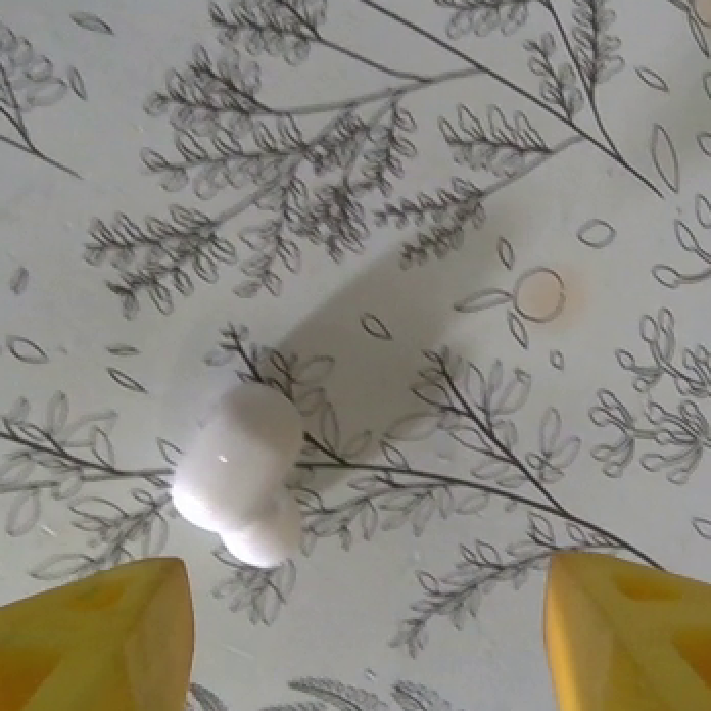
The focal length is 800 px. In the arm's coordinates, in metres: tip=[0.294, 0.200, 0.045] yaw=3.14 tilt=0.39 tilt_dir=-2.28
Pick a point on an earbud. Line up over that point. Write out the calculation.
Earbud: pixel (229, 481)
Spot straight below the gripper: (313, 490)
Error right in the image ≈ -0.014 m
Error up in the image ≈ 0.005 m
Image right, in the arm's axes = (cos(yaw), sin(yaw)) = (cos(3.14), sin(3.14)) = (-1.000, 0.002)
Image up, in the arm's axes = (-sin(yaw), cos(yaw)) = (-0.002, -1.000)
Move = error right × image right + error up × image up = -0.014 × (-1.000, 0.002) + 0.005 × (-0.002, -1.000) = (0.014, -0.005) m
Target = tip + move = (0.294, 0.200) + (0.014, -0.005) = (0.308, 0.195) m
Distance to move = √(0.014² + (-0.005)²) = 0.015 m
Lined up before the move (within 0.02 m)? 0.015 < 0.02, so yes
